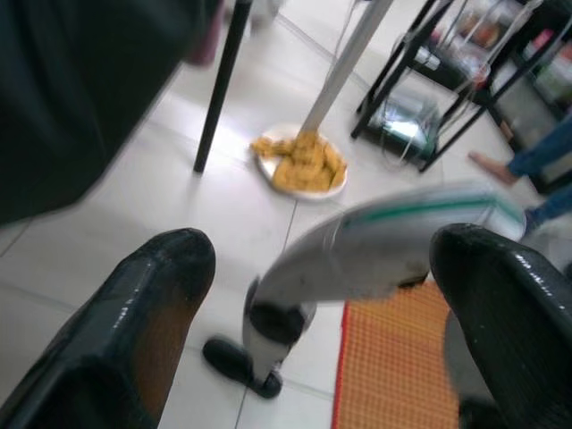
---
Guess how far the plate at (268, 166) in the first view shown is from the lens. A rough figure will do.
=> 1.17 meters
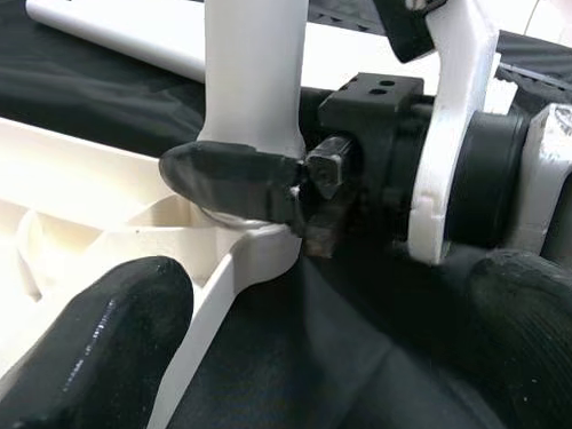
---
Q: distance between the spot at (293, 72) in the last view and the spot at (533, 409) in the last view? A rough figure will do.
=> 0.13 meters
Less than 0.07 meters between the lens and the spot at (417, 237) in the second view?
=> no
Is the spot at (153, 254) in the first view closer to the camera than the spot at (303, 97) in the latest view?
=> yes
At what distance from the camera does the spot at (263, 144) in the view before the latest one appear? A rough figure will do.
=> 1.20 meters
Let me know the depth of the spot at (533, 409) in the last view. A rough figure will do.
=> 0.07 meters
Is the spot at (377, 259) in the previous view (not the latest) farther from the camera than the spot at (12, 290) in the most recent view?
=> yes
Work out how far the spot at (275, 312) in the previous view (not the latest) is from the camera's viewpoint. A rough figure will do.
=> 0.47 meters
